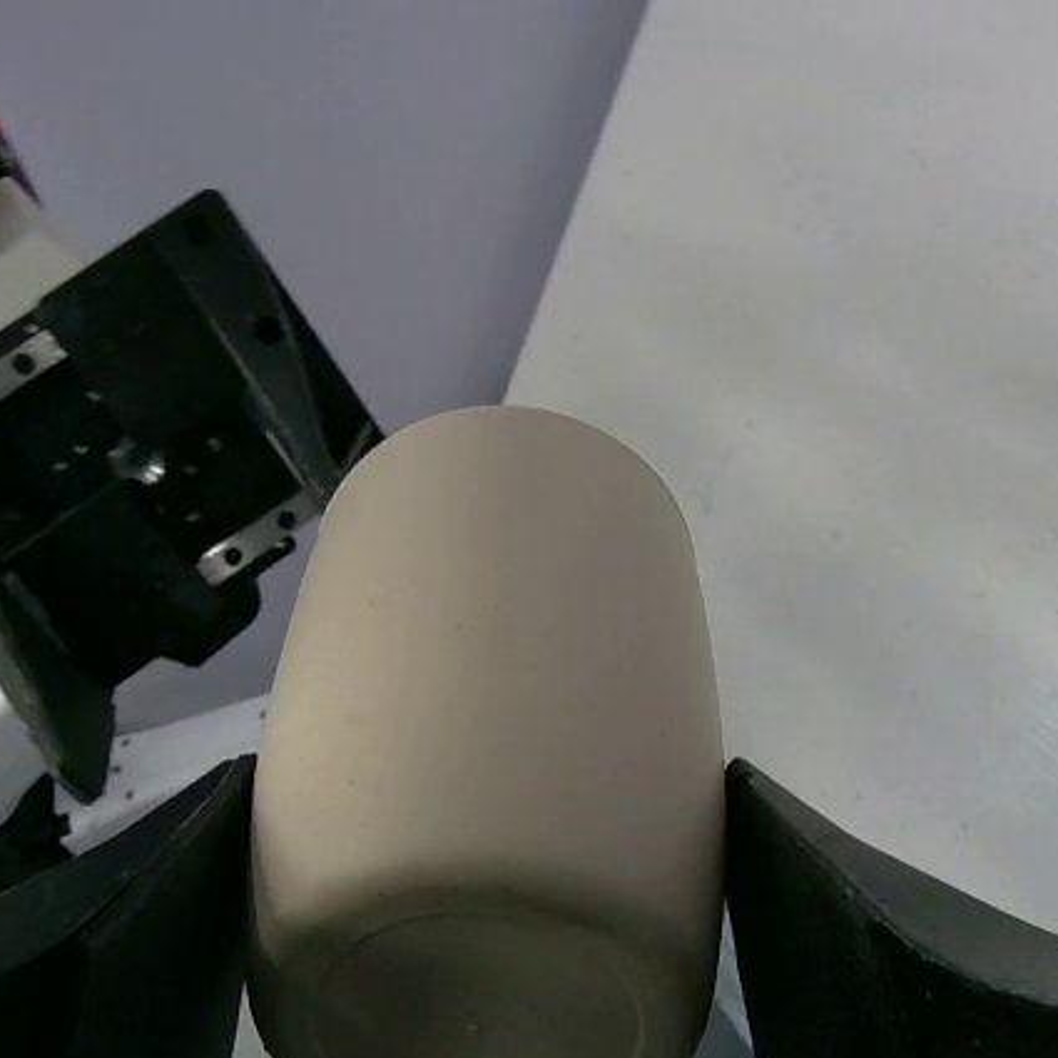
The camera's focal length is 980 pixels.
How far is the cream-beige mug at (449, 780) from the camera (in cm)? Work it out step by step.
Physical size ≈ 5.7 cm
Edge pixels: (255, 780), (723, 780)
Size in pixels = 723 − 255 = 468 px
Depth = focal length × physical size / size in pixels = 980 × 5.7 / 468 = 11.9 cm
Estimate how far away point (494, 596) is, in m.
0.124
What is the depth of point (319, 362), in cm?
27.7
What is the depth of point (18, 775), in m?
0.507
